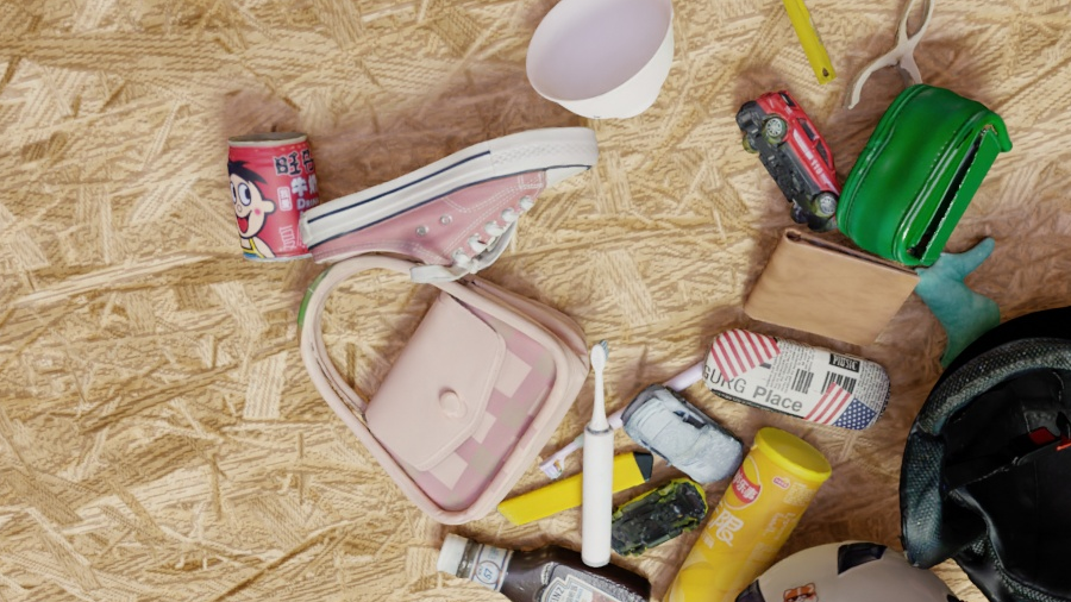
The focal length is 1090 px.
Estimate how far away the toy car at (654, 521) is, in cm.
98.2
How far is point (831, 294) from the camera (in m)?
0.870
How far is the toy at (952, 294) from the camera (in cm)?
90.0
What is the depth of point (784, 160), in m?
0.830
